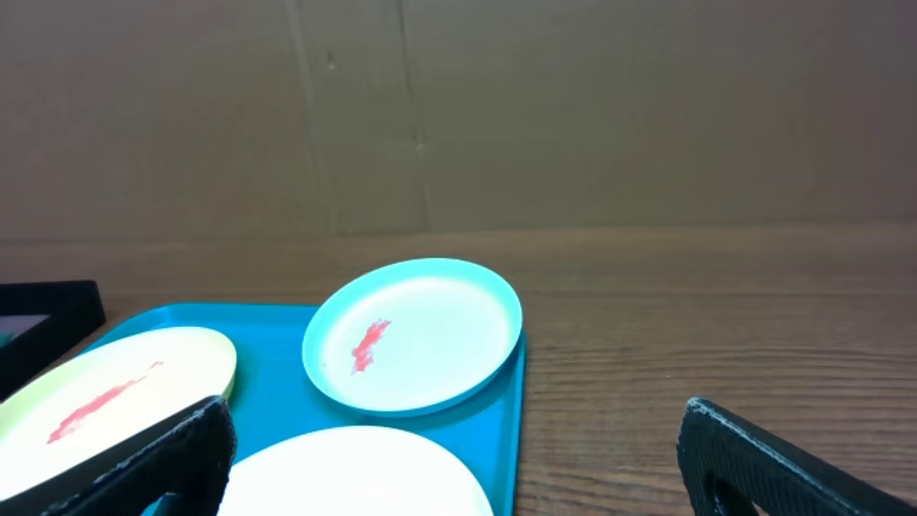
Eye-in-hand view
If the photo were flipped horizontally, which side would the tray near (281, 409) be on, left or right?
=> right
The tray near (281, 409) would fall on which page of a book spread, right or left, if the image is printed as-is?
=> left
